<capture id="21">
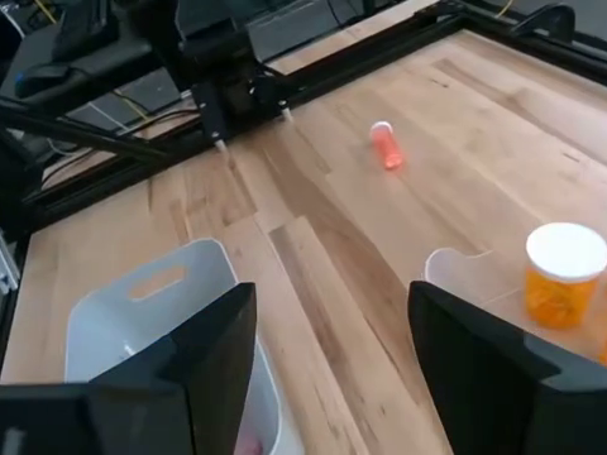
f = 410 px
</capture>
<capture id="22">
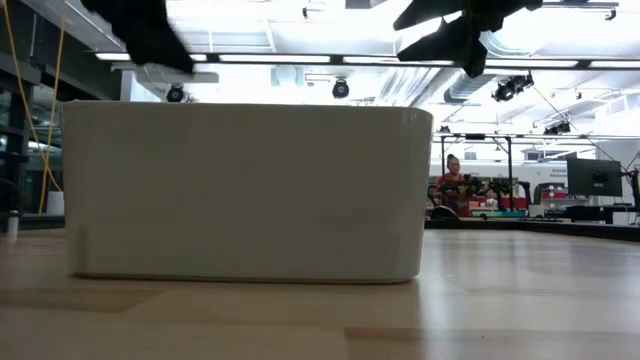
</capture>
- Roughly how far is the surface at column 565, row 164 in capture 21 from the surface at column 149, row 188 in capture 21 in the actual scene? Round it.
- The distance separating the surface at column 565, row 164 in capture 21 and the surface at column 149, row 188 in capture 21 is roughly 20 inches.
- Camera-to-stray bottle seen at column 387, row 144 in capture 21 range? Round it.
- The stray bottle seen at column 387, row 144 in capture 21 has a depth from the camera of 18 inches.
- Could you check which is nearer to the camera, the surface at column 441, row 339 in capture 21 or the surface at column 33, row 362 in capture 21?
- Measured from the camera, the closer of the surface at column 441, row 339 in capture 21 and the surface at column 33, row 362 in capture 21 is the surface at column 441, row 339 in capture 21.
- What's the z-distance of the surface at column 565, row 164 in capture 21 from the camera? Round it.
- The camera is separated from the surface at column 565, row 164 in capture 21 by 16 inches.
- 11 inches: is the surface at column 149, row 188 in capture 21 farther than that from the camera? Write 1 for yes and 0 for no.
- 1
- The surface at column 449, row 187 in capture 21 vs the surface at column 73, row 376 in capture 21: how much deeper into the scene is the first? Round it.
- Behind the surface at column 73, row 376 in capture 21, at a greater camera distance, sits the surface at column 449, row 187 in capture 21, by 5 inches.
